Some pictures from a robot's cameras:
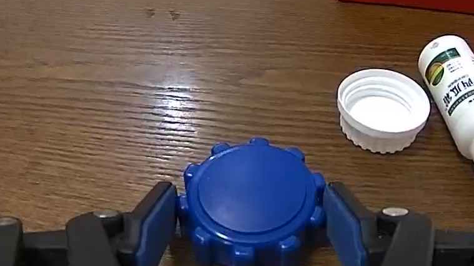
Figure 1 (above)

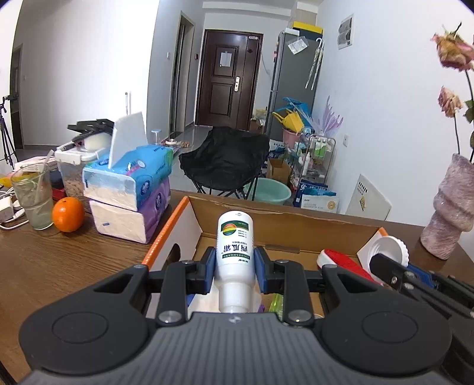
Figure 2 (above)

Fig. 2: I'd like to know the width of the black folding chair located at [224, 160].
53.3 cm
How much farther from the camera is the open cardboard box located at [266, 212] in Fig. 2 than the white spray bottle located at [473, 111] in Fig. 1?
14.9 cm
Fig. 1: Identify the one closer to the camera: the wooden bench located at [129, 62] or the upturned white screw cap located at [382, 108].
The upturned white screw cap
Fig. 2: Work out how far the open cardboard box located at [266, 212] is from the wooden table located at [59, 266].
33.1 cm
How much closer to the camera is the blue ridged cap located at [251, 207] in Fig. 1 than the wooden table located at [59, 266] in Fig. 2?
9.6 cm
